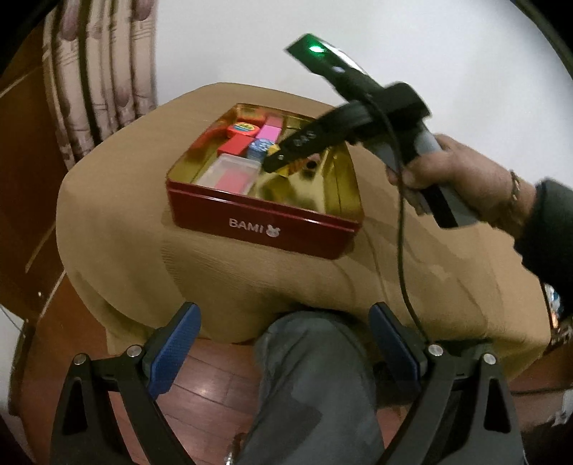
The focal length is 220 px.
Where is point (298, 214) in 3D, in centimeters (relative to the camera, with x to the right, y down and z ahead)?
(1.1, -2.1, 16.9)

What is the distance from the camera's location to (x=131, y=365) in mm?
55

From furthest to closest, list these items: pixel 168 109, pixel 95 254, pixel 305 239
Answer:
pixel 168 109 → pixel 95 254 → pixel 305 239

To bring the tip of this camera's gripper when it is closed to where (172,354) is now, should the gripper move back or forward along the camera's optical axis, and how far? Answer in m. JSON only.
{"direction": "back", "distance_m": 0.058}

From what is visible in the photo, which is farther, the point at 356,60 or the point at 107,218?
the point at 356,60

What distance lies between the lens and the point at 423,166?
0.117 meters

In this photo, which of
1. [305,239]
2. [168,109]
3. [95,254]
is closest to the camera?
[305,239]

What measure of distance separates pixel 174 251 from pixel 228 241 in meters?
0.056

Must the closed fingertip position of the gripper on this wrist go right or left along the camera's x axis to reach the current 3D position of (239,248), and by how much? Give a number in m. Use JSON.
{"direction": "left", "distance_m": 0.041}

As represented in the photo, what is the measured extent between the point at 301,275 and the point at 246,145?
0.173m

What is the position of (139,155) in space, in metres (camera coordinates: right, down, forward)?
(-0.213, -0.127, 0.254)

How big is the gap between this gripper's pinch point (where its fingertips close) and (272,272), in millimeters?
65

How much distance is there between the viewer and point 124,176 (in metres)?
0.225

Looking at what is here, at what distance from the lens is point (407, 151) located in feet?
0.407

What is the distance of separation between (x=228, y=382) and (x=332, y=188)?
2.100 feet

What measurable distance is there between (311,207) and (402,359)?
203mm

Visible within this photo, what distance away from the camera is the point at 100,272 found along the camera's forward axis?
248 mm

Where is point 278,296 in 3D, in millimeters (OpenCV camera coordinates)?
(-6, 51, 202)

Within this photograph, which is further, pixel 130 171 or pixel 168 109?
pixel 168 109

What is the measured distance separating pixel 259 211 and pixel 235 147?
124 mm

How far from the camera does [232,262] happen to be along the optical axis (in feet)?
0.628

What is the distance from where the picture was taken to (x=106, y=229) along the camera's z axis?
0.650 feet

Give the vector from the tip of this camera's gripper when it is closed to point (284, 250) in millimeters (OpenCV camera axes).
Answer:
(1, -26, 76)

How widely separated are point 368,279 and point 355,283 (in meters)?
0.017

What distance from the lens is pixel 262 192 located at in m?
0.247

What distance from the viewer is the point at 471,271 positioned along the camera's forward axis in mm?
255
